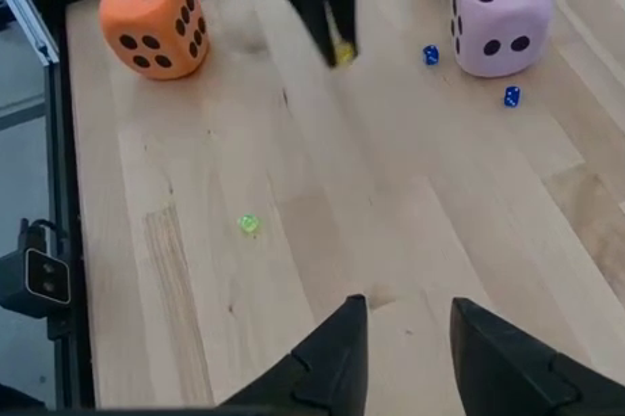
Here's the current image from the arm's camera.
> How much do I need to move up or down, in my own frame, to center the gripper on the pink die @ <499, 27>?
up by 0.098 m
> Determine how far the end effector tips are from the small blue die @ <430, 52>.
about 0.421 m
> Where does the pink die @ <499, 27> sit, left or right, with respect to the gripper?
right
